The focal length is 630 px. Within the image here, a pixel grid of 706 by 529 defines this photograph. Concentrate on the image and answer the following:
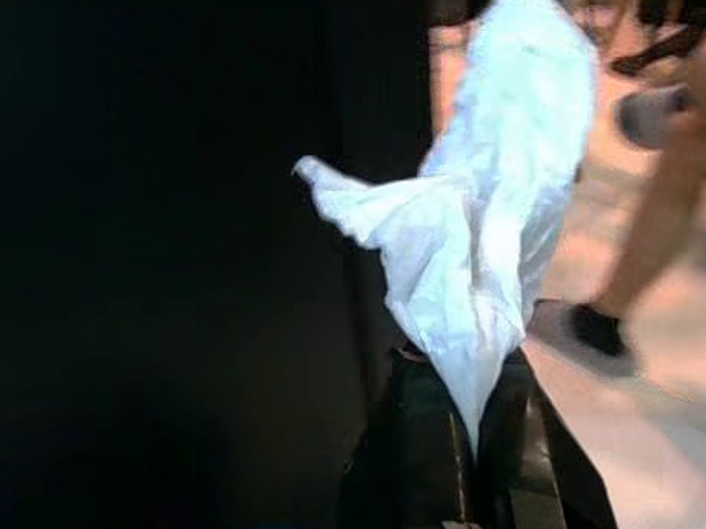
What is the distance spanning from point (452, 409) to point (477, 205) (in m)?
0.041

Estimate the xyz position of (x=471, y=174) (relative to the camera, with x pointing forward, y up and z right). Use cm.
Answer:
(10.8, 1.6, 2.1)

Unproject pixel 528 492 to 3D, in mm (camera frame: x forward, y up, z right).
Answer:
(65, -24, 19)

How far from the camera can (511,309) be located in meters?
0.083

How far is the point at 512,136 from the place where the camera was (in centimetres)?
11.3

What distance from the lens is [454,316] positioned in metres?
0.080

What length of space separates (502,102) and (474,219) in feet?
0.106

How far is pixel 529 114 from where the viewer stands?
0.380ft

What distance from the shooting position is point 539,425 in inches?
2.78

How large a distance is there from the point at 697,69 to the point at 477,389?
2.668ft

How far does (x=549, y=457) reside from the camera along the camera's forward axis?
68 millimetres

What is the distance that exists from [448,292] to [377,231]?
0.022 meters

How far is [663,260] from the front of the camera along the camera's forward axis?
986 millimetres

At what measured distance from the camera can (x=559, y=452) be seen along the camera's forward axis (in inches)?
2.71

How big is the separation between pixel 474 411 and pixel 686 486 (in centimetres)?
104.0

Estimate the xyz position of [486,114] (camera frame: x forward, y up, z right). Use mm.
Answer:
(118, 28, 26)

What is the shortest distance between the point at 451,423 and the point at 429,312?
0.016m

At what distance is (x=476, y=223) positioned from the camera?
0.097 m
